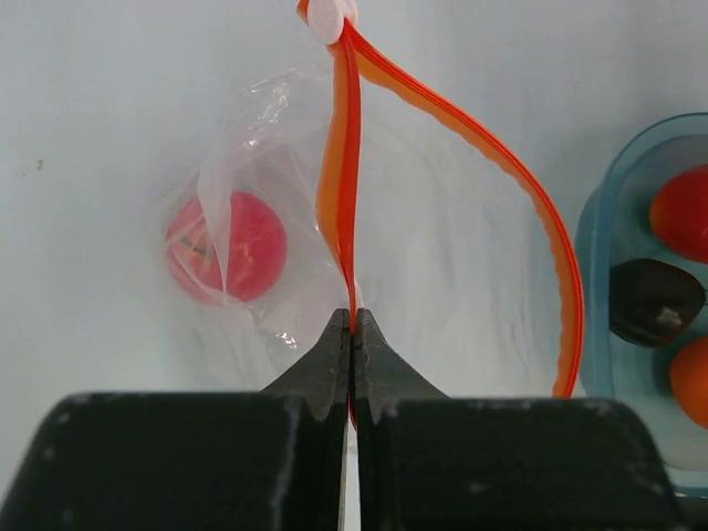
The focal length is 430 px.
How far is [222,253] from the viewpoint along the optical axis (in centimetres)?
31.9

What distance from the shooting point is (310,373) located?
0.089 meters

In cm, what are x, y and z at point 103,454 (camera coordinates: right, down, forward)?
(-1.9, 1.3, 2.9)

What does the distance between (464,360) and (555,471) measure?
1.062 feet

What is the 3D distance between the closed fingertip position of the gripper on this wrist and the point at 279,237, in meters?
0.194

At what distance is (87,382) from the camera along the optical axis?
0.324 metres

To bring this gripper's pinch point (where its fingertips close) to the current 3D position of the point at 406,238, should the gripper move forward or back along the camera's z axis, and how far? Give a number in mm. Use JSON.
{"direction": "forward", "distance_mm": 187}

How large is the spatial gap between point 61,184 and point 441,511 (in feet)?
1.287

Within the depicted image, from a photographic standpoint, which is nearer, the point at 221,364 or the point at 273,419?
the point at 273,419

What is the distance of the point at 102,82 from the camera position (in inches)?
12.83

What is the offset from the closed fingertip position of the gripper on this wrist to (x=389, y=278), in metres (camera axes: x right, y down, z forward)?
(0.022, -0.010, 0.186)

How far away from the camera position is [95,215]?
32.5 cm

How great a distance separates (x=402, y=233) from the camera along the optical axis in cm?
33.6

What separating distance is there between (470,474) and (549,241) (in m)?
0.347

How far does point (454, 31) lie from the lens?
340 mm

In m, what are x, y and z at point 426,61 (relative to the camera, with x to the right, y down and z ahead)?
(0.049, -0.166, 0.338)

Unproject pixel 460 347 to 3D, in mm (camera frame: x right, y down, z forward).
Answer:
(77, 64, 340)

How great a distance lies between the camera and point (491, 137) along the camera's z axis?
0.340 metres

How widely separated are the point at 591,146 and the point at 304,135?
0.232 m

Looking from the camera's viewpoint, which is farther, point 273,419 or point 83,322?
point 83,322

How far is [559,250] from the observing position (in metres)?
0.343

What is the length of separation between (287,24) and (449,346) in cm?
28.7

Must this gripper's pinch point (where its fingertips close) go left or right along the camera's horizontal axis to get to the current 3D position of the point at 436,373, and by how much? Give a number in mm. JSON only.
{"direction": "right", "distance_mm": 59}

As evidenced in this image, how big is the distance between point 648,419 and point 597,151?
0.227m

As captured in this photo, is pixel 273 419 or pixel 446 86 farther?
pixel 446 86
